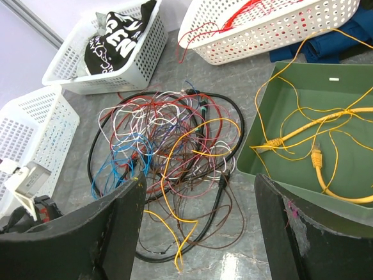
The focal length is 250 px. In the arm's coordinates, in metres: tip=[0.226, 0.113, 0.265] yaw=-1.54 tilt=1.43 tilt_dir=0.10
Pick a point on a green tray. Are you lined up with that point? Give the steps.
Green tray: pixel (357, 175)
Spot straight below the gripper: (281, 245)
Offset right in the image ≈ 0.118 m
Offset up in the image ≈ 0.080 m
Image right, in the arm's axes = (cos(yaw), sin(yaw)) = (cos(-1.54), sin(-1.54)) = (0.031, -1.000)
Image up, in the arm's axes = (-sin(yaw), cos(yaw)) = (1.000, 0.031)
Move = offset right × image right + offset up × image up = 0.118 × (0.031, -1.000) + 0.080 × (1.000, 0.031) = (0.084, -0.116) m
Goal = tip + move = (0.226, 0.113) + (0.084, -0.116) = (0.310, -0.003) m
Distance to move = √(0.084² + (-0.116)²) = 0.143 m
Lined up (within 0.02 m)? 0.143 ≥ 0.02, so no
